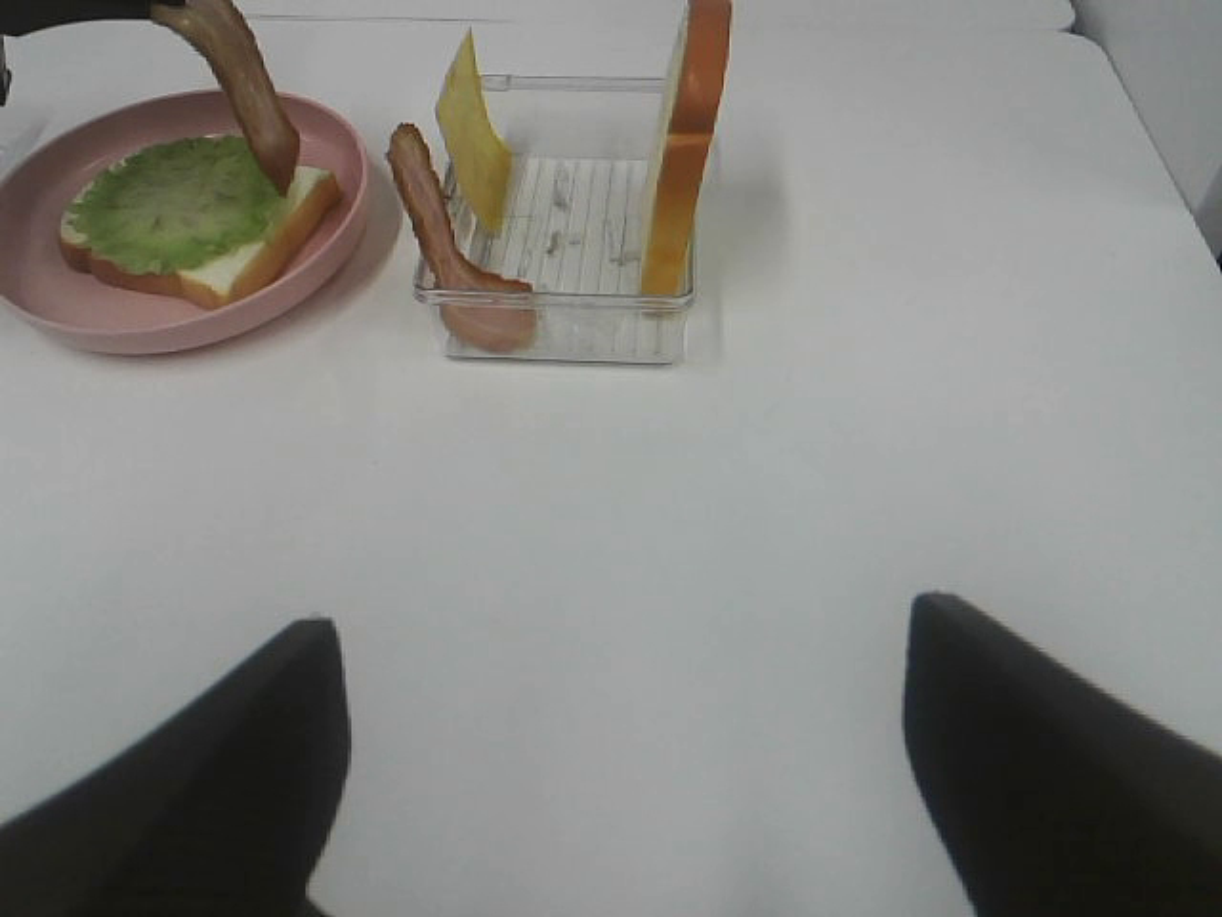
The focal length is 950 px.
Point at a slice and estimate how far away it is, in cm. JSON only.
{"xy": [184, 220], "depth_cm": 50.8}
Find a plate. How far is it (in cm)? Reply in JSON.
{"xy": [62, 300], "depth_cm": 50.5}
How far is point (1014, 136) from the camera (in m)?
0.59
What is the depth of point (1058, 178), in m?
0.56
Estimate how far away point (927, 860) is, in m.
0.33
